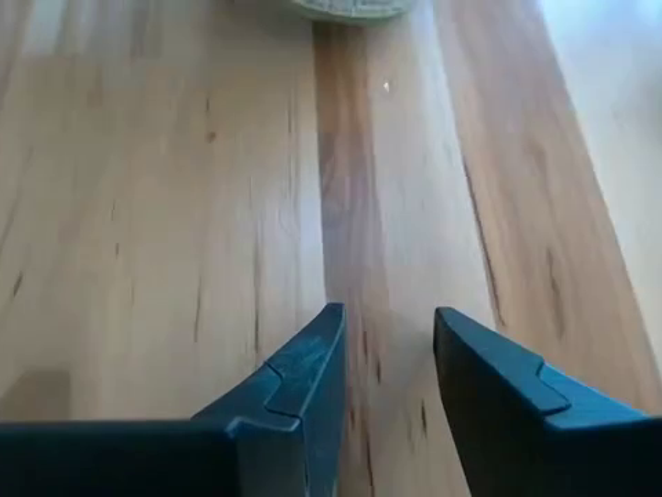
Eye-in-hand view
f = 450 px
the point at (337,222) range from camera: 11.6 centimeters.
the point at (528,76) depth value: 14.1 centimeters.
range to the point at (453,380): 8.9 centimeters.
